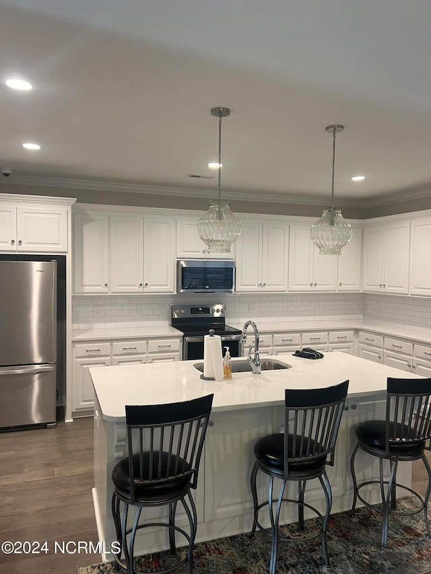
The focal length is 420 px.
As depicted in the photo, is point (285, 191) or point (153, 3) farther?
point (285, 191)

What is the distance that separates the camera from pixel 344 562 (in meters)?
2.39

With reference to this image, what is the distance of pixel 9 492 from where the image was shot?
309 cm

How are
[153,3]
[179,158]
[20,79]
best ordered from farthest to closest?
[179,158] → [20,79] → [153,3]

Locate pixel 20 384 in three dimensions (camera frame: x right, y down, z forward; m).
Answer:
(-1.96, 0.98, 4.23)

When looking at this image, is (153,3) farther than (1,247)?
No

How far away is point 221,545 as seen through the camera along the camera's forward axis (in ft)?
8.27

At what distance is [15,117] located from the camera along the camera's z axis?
9.43ft

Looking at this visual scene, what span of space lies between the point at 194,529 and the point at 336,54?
2.43 m

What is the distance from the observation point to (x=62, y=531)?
8.66 feet

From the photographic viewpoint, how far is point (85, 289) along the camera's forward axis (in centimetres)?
482

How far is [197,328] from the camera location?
16.8ft

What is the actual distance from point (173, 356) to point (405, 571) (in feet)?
10.1

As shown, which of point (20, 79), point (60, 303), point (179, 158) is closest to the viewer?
point (20, 79)

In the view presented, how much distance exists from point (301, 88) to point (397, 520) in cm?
279

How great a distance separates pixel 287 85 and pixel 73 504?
3043 millimetres

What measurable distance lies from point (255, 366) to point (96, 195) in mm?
3147

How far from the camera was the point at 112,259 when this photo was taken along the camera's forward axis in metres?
4.91

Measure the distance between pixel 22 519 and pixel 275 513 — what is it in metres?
1.65

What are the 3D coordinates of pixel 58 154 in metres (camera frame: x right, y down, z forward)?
(-1.42, -1.20, 3.81)

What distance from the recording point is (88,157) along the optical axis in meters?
3.90

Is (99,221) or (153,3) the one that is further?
(99,221)

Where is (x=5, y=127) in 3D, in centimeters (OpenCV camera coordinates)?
(-153, -116, 307)
